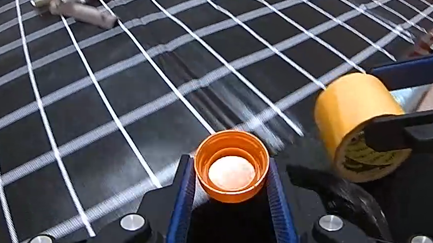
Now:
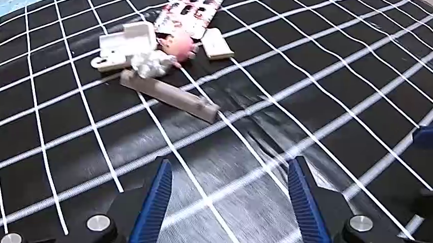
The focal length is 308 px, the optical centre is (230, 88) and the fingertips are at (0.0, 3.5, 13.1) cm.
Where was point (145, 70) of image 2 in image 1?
out of view
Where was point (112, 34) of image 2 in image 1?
out of view
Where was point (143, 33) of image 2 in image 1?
out of view
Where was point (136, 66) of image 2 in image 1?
out of view
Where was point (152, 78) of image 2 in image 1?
[71, 1]
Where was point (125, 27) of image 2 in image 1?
out of view
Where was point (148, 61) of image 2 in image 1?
out of view
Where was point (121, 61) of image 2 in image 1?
out of view
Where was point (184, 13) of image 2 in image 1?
out of view
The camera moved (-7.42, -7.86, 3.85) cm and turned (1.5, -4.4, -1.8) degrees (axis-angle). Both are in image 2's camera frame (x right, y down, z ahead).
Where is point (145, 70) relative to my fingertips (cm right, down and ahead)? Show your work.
Same point in image 1: out of view, so can't triangulate
Estimated depth ≈ 25.2 cm
Right of the camera ≈ -7.2 cm
Down from the camera ≈ -1.6 cm
Offset = (right, down, depth) - fingertips = (-7.2, -1.6, 25.2) - (0.0, 3.5, 13.1) = (-7.2, -5.1, 12.1) cm
If I closed now, would that point be between the fingertips? no
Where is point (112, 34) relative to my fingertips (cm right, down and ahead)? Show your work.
Same point in image 1: out of view, so can't triangulate
Estimated depth ≈ 30.3 cm
Right of the camera ≈ -12.4 cm
Down from the camera ≈ -5.7 cm
Offset = (right, down, depth) - fingertips = (-12.4, -5.7, 30.3) - (0.0, 3.5, 13.1) = (-12.4, -9.2, 17.2) cm
If I closed now, would that point be between the fingertips? no
